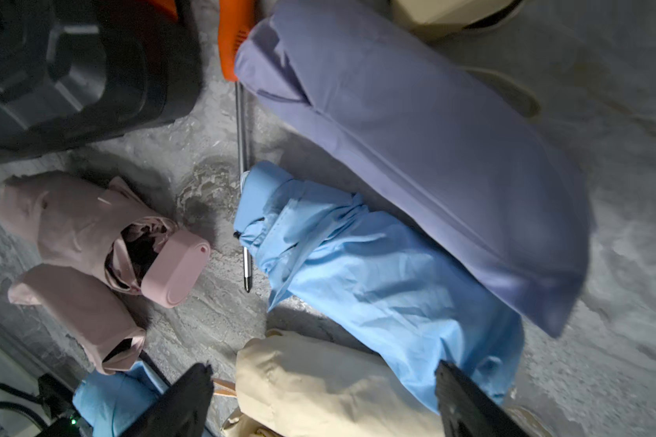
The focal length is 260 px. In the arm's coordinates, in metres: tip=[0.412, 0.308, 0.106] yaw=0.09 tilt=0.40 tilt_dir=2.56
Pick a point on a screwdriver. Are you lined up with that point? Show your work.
Screwdriver: pixel (243, 19)
Spot straight below the gripper: (354, 312)
Gap right in the picture ~ -0.079 m
Gap up in the picture ~ 0.150 m
Picture right, in the arm's axes = (cos(yaw), sin(yaw)) = (cos(0.09), sin(0.09)) = (0.996, 0.090)
Picture up, in the arm's axes = (-sin(yaw), cos(yaw)) = (-0.090, 0.996)
Move = gap right * picture right + gap up * picture up = -0.079 * (0.996, 0.090) + 0.150 * (-0.090, 0.996) = (-0.092, 0.142) m
Target = tip + move = (0.412, 0.308) + (-0.092, 0.142) = (0.320, 0.450) m
Distance to move = sqrt((-0.092)**2 + 0.142**2) = 0.169 m
Lined up (within 0.02 m)? 0.169 >= 0.02, so no
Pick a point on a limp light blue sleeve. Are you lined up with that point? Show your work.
Limp light blue sleeve: pixel (337, 254)
Spot straight below the gripper: (354, 312)
Gap right in the picture ~ -0.010 m
Gap up in the picture ~ 0.029 m
Picture right, in the arm's axes = (cos(yaw), sin(yaw)) = (cos(0.09), sin(0.09)) = (0.996, 0.090)
Picture up, in the arm's axes = (-sin(yaw), cos(yaw)) = (-0.090, 0.996)
Move = gap right * picture right + gap up * picture up = -0.010 * (0.996, 0.090) + 0.029 * (-0.090, 0.996) = (-0.013, 0.028) m
Target = tip + move = (0.412, 0.308) + (-0.013, 0.028) = (0.399, 0.336) m
Distance to move = sqrt((-0.013)**2 + 0.028**2) = 0.031 m
Lined up (within 0.02 m)? 0.031 >= 0.02, so no
